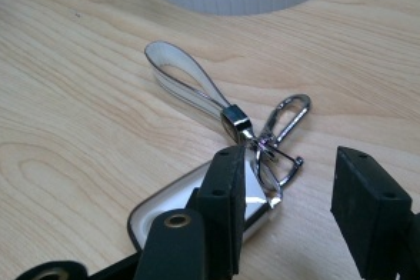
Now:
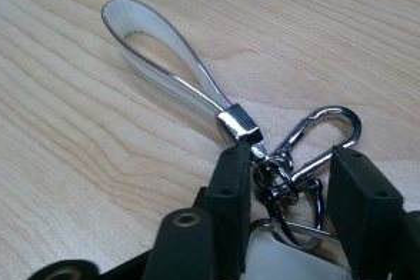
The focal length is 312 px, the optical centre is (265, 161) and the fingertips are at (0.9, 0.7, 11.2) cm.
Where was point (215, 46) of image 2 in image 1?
[216, 54]
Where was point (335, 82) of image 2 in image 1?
[296, 72]
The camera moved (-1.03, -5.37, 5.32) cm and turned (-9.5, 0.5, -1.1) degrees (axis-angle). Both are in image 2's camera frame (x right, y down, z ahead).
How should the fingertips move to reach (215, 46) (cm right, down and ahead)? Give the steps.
Same point in image 1: (216, 54)
Lens distortion: small
With the camera's turn undone = (216, 54) rotated by (9.5, -0.5, 1.1) degrees = (212, -9)
Disparity in y = -9 - 46 = -55 px
Pixels from centre = -9 - 161 = -170 px
Depth = (focal length · move down - pixels from centre · move ahead) / disparity = (312 · (-5.37) - (-170) · 5.32) / (-55) = (-1675.44 - (-904.4)) / (-55) = -771.04 / (-55) = 14.0 cm
Right of the camera = (x - centre x) · depth / focal length = (215 - 265) · 14.0 / 312 = -2.2 cm
Down from the camera = (y - centre y) · depth / focal length = (46 - 161) · 14.0 / 312 = -5.2 cm
From the fingertips = (right, down, depth) - fingertips = (-2.2, -5.2, 14.0) - (0.9, 0.7, 11.2) = (-3.1, -5.9, 2.8) cm
Would the fingertips close on that exact spot? no
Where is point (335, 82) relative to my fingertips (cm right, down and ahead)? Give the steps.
Same point in image 1: (296, 72)
Lens distortion: small
With the camera's turn undone = (296, 72) rotated by (9.5, -0.5, 1.1) degrees = (297, 13)
Disparity in y = 13 - 82 = -69 px
Pixels from centre = 13 - 161 = -148 px
Depth = (focal length · move down - pixels from centre · move ahead) / disparity = (312 · (-5.37) - (-148) · 5.32) / (-69) = (-1675.44 - (-787.36)) / (-69) = -888.08 / (-69) = 12.9 cm
Right of the camera = (x - centre x) · depth / focal length = (335 - 265) · 12.9 / 312 = 2.9 cm
Down from the camera = (y - centre y) · depth / focal length = (82 - 161) · 12.9 / 312 = -3.3 cm
From the fingertips = (right, down, depth) - fingertips = (2.9, -3.3, 12.9) - (0.9, 0.7, 11.2) = (2.0, -4.0, 1.7) cm
Would the fingertips close on that exact spot? no
